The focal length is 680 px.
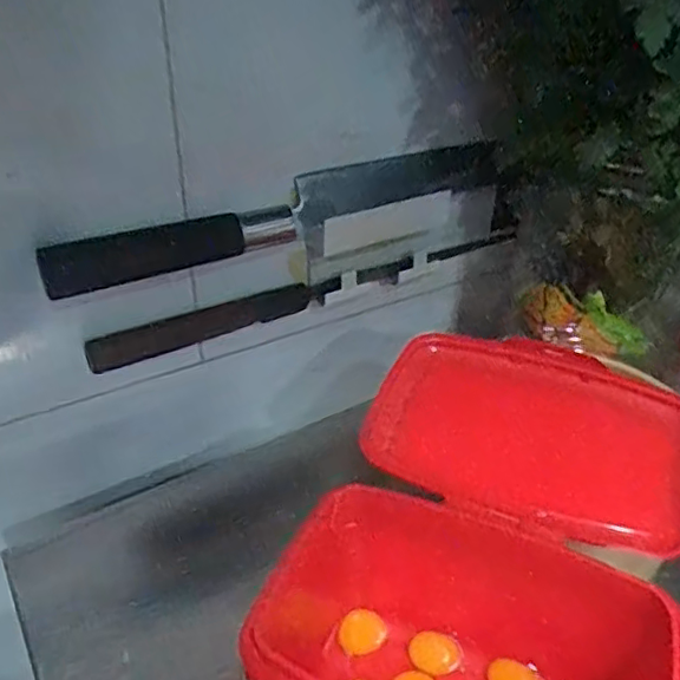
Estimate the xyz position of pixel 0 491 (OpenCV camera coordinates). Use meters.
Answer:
(-0.203, 0.091, 0.408)

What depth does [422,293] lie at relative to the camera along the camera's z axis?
50.9 cm

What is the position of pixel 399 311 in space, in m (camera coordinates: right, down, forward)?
(0.045, -0.022, 0.512)

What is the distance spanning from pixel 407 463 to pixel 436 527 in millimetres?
38

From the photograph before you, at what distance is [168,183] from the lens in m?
0.372

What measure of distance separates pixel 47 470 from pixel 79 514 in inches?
1.92

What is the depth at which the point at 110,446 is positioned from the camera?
17.57 inches

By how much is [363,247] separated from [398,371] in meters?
0.097

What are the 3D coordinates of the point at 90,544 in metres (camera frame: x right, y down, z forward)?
(-0.171, 0.141, 0.469)

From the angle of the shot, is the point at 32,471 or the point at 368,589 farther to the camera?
the point at 32,471

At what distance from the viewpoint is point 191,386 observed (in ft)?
1.487

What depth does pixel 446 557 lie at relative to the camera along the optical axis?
1.090ft

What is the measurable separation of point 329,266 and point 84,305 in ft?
0.496

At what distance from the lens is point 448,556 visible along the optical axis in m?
0.332

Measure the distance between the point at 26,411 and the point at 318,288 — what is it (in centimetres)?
19.0

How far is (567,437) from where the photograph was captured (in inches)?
13.92

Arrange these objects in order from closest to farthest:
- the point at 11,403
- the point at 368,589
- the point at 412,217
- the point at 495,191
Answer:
the point at 368,589
the point at 11,403
the point at 412,217
the point at 495,191

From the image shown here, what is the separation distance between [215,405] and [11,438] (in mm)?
133

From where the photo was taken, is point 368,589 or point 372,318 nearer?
point 368,589

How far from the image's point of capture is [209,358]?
44.1cm

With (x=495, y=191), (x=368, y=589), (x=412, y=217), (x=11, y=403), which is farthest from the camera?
(x=495, y=191)

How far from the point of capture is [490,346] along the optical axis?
0.396m

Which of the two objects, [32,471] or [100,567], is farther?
[100,567]
